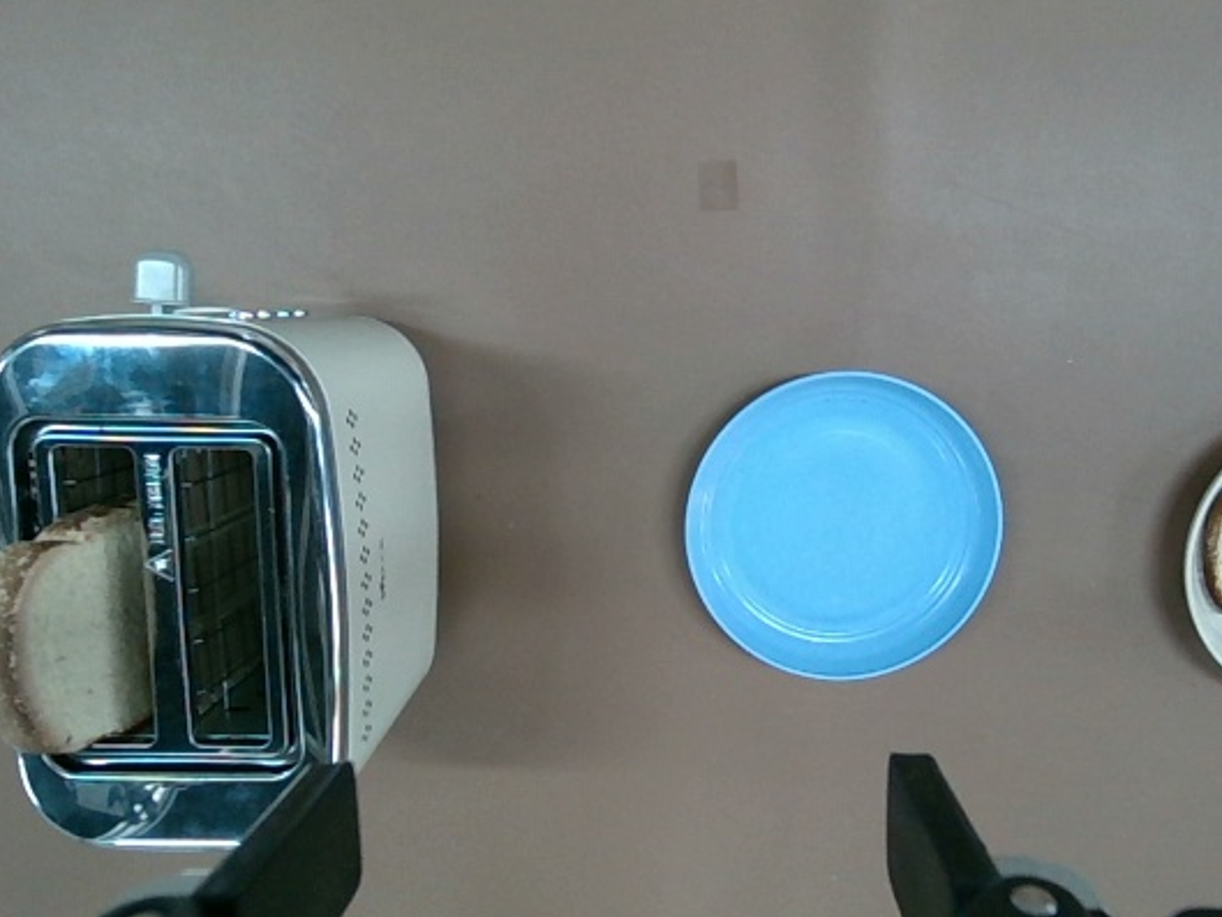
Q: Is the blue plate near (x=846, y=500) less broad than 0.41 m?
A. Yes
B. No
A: A
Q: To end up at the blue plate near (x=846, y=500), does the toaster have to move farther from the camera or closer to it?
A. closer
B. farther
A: B
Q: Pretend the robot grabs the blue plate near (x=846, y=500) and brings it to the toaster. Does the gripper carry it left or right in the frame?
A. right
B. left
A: B
